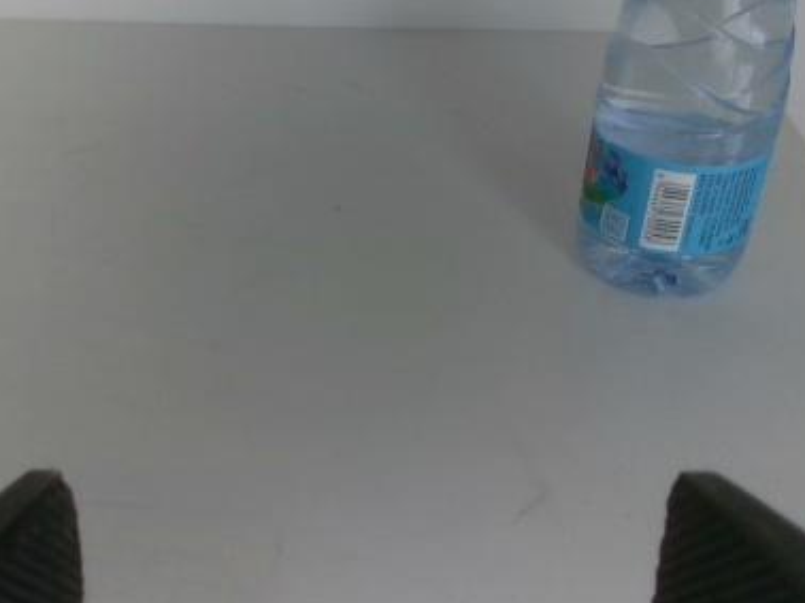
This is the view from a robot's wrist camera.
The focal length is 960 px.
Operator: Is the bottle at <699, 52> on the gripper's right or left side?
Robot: Right.
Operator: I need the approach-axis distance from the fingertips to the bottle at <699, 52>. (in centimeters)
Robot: Around 23.1 centimeters.
